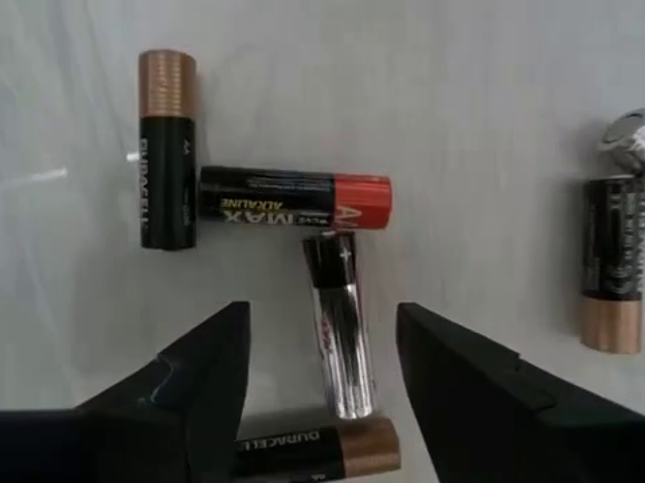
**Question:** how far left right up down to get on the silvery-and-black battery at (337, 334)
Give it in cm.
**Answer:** 0.4 cm to the right / 0.7 cm down

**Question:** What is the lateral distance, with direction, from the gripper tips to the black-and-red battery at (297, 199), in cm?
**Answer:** 0.7 cm to the left

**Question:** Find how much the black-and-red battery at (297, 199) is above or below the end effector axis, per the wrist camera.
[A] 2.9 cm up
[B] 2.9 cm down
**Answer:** A

